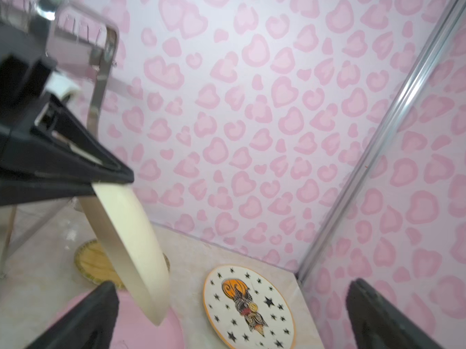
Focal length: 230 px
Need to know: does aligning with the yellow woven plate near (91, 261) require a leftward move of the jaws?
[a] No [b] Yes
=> b
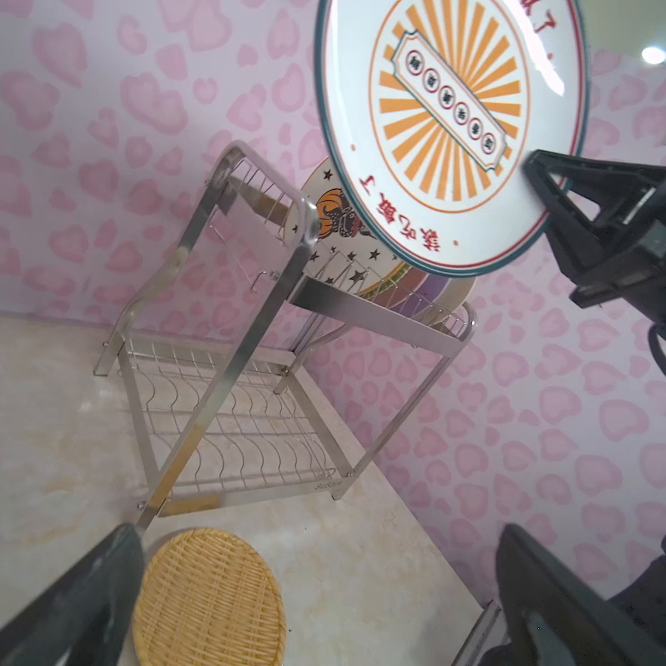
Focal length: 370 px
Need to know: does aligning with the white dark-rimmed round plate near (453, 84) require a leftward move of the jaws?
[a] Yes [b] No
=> b
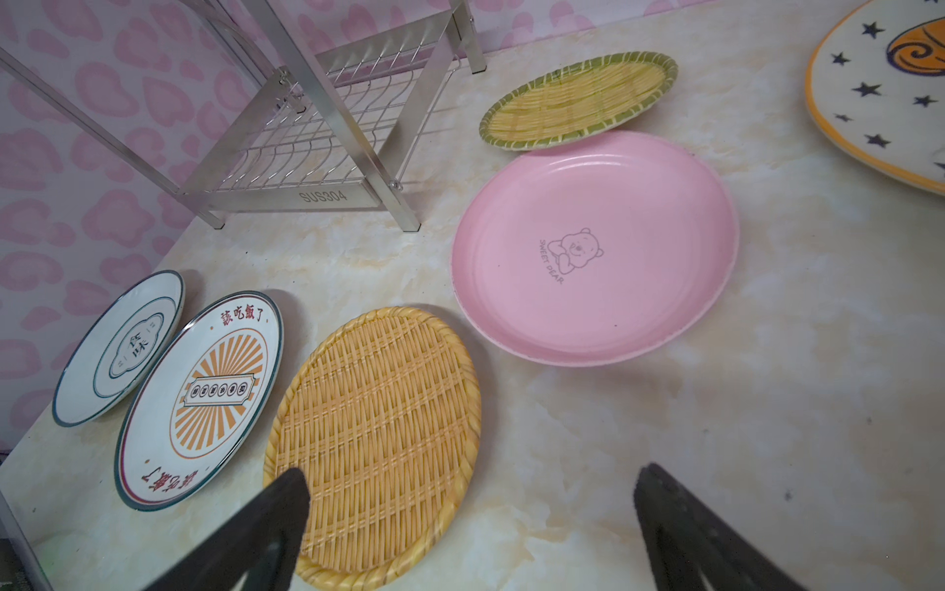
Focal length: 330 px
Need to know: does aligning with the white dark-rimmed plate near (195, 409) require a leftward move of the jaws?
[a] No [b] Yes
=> b
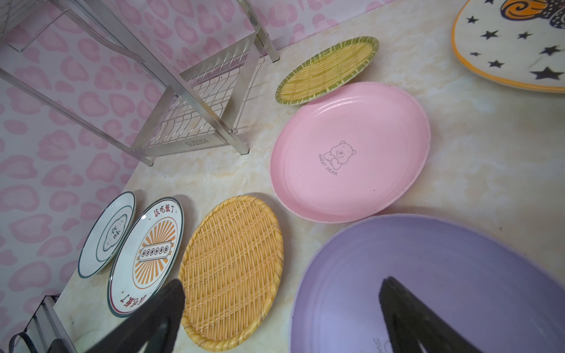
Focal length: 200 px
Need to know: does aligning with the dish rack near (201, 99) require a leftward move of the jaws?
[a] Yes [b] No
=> a
